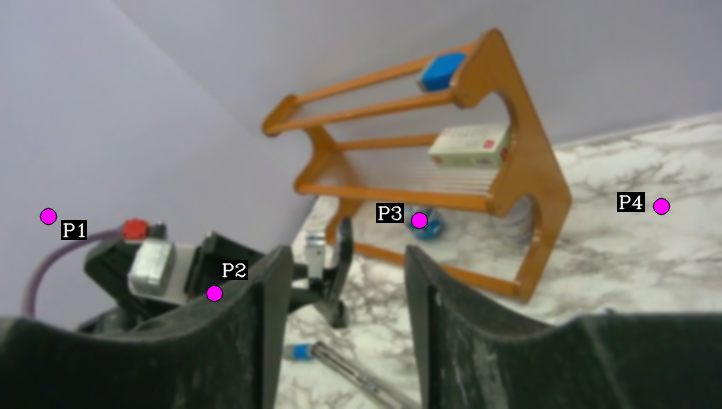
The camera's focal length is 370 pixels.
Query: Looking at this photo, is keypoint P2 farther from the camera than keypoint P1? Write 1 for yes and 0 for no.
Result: 0
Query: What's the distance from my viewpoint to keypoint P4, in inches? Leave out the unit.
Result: 18.9
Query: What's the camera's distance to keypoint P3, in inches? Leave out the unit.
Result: 25.5
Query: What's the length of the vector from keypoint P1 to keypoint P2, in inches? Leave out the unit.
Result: 31.1
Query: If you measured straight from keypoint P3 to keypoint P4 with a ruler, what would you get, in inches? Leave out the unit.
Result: 13.4
